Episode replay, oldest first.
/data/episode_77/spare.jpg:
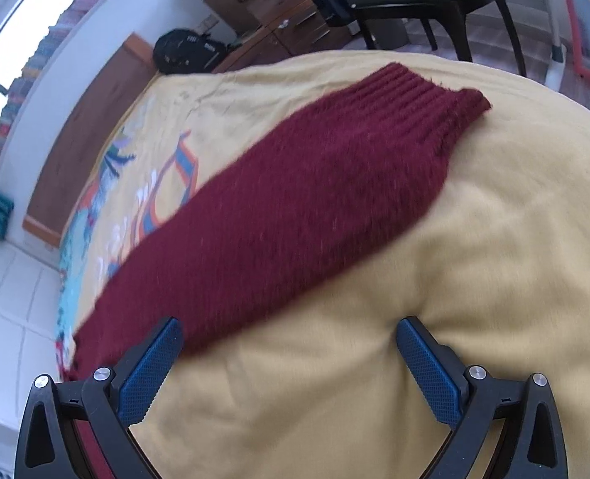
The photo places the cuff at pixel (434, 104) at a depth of 11.6 cm.
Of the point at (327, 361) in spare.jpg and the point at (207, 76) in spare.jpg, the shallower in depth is the point at (327, 361) in spare.jpg.
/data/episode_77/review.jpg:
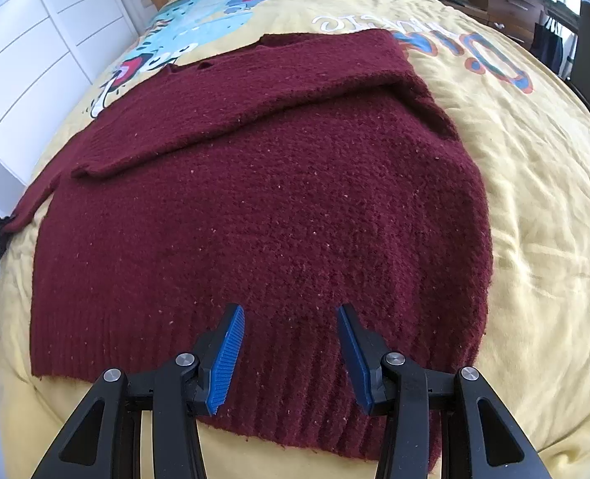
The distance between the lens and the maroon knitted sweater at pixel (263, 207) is 16.9 cm.
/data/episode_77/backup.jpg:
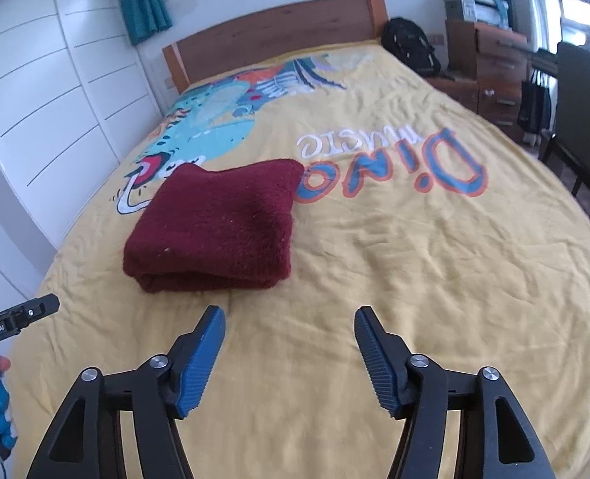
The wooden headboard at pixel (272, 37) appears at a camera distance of 127.7 cm.
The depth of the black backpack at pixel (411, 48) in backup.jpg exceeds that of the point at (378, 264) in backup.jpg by 80.2 cm.
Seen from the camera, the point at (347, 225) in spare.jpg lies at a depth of 11.5 cm.
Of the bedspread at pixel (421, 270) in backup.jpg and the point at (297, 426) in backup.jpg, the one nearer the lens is the point at (297, 426) in backup.jpg.
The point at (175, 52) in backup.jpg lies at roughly 132.2 cm from the camera.
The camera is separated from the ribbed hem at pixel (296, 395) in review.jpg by 11.8 cm.
